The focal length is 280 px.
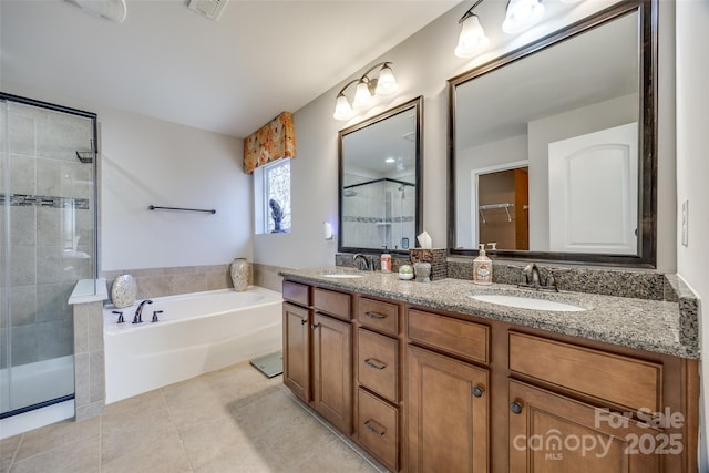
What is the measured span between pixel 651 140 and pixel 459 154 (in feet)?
2.55

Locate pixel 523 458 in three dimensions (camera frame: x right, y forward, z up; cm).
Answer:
(51, 85, -67)

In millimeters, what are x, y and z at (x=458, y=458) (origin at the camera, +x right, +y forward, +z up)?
(374, 1008, -800)

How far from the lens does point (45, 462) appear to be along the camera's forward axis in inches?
56.4

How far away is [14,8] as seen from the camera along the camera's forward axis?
1565 millimetres

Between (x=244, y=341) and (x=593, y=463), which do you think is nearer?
(x=593, y=463)

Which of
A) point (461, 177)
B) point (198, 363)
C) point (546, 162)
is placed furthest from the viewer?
point (198, 363)

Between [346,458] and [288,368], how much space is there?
675mm

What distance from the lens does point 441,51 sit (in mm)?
1703

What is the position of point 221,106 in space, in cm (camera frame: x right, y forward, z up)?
(-134, 281, 130)

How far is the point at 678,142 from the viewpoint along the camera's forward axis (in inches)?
37.2

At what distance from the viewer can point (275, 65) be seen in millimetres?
2154

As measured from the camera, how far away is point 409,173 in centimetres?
188

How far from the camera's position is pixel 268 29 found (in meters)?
1.78

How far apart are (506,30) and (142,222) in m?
3.54

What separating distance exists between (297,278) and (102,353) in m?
1.41

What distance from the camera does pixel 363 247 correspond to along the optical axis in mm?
2227

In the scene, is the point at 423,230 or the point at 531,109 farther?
the point at 423,230

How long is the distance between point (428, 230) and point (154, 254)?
9.76ft

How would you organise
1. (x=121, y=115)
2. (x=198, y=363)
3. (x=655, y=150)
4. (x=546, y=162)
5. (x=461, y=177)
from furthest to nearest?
(x=121, y=115), (x=198, y=363), (x=461, y=177), (x=546, y=162), (x=655, y=150)

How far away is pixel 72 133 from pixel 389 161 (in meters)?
2.67

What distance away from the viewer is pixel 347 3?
1.59 meters

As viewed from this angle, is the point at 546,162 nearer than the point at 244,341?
Yes
